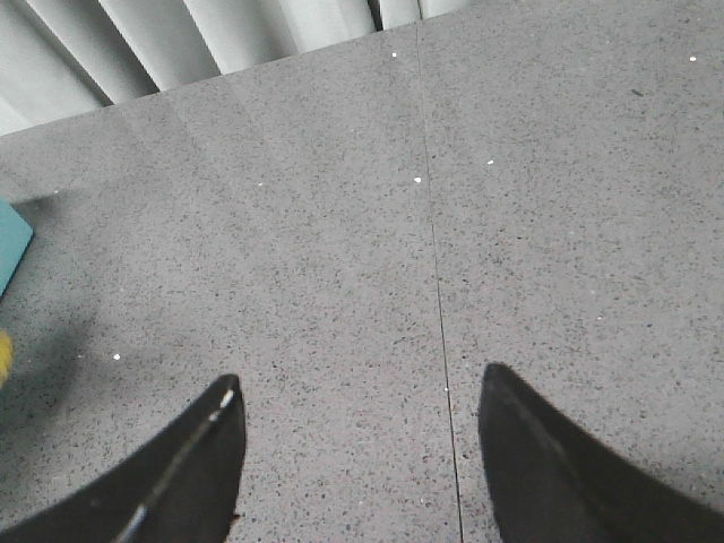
Work out whether point (318,214) or point (259,415) is the more distant one. Reply in plain English.
It would be point (318,214).

At what distance from the camera does point (457,329) appear? A rough figure will do. Reply in plain English.
Maybe 363 mm.

Estimate depth: point (210,135). A rough figure will do. Reply in plain English.
Close to 587 mm.

Estimate how far from the lens point (710,143) is. A rough figure will do. Reply in plain English.
Somewhere near 391 mm.

Is point (635,20) nearer to the camera than point (501,261), or the other way round? Reply in plain English.
Point (501,261) is in front.

How far from point (710,143) is point (210,135)? A rough figure will do. Reply in plain English.
I get 448 mm.

